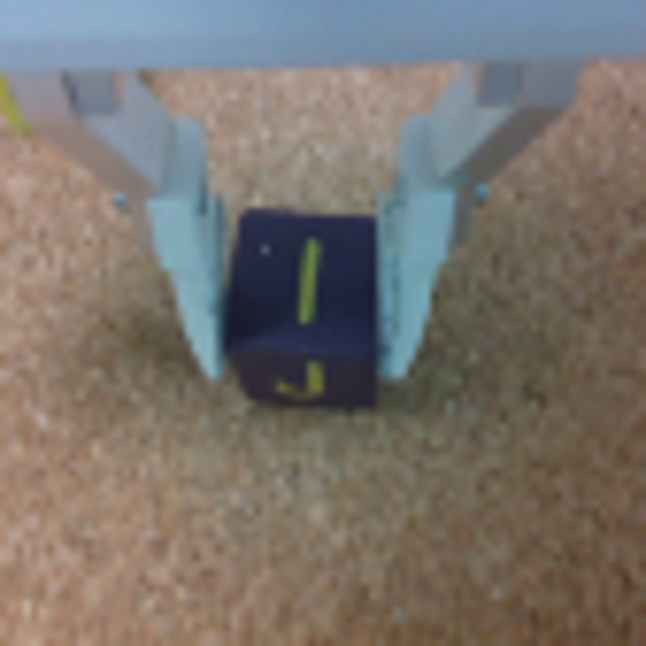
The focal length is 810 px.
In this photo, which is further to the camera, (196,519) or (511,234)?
(511,234)

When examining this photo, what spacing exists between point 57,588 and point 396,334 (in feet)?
0.331

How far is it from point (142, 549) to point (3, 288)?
0.085 meters

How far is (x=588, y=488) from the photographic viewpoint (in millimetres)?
197

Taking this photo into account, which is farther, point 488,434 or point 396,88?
point 396,88

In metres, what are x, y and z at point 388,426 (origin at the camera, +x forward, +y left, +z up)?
(0.206, -0.015, -0.026)

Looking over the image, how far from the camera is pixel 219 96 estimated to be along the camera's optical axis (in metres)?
0.257

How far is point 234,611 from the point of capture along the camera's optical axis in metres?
0.189

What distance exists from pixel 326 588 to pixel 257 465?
34 mm

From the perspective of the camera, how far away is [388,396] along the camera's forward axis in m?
0.209

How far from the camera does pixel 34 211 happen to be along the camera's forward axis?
0.238m

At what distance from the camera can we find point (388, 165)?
24.2 cm

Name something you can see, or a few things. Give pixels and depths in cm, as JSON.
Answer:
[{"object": "table", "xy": [119, 519], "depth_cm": 19.9}]

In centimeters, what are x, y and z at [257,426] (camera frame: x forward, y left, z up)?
(20.7, 1.9, -2.6)

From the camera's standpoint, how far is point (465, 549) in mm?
192

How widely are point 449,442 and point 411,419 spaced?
0.037 ft

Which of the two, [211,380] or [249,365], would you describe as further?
[211,380]

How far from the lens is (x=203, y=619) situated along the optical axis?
18.9cm
